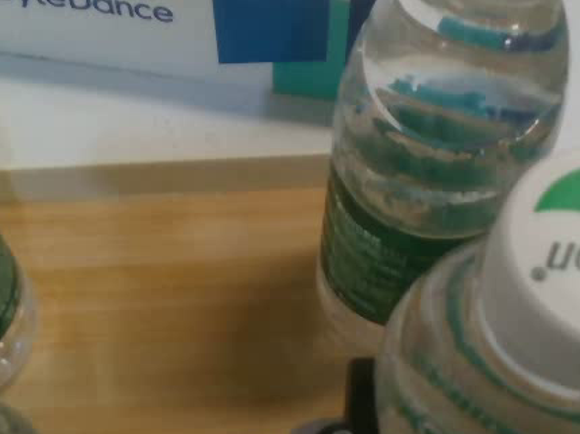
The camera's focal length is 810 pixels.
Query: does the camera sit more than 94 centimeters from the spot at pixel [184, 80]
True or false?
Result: False.
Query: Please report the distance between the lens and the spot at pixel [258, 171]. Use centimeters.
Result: It's about 33.8 centimeters away.
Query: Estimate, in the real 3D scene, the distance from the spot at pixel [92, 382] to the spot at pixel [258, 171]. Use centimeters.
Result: Looks like 10.6 centimeters.
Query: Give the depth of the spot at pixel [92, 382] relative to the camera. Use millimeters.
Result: Somewhere near 297 millimeters.
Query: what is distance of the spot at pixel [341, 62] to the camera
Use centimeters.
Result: The spot at pixel [341, 62] sits about 35.1 centimeters away.
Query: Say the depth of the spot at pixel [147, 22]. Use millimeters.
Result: 351 millimeters, roughly.
